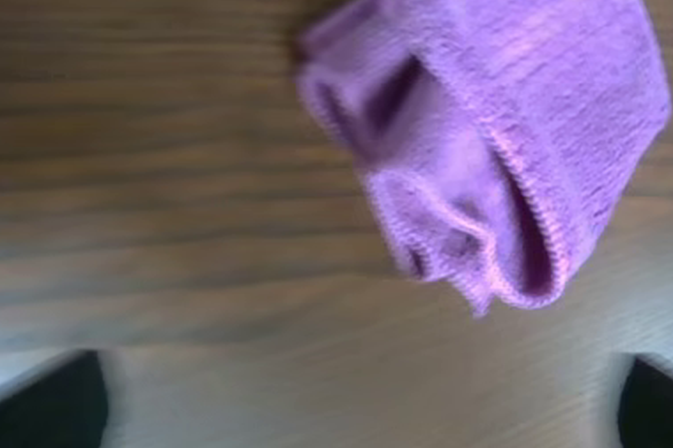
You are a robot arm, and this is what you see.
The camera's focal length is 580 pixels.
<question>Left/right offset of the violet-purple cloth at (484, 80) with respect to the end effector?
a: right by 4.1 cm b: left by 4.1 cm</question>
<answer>a</answer>
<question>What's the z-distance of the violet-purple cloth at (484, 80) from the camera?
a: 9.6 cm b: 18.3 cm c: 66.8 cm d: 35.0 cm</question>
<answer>b</answer>
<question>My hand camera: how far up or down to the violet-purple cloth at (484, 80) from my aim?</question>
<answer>up by 1.9 cm</answer>
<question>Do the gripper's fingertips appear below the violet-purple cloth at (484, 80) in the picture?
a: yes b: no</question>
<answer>a</answer>
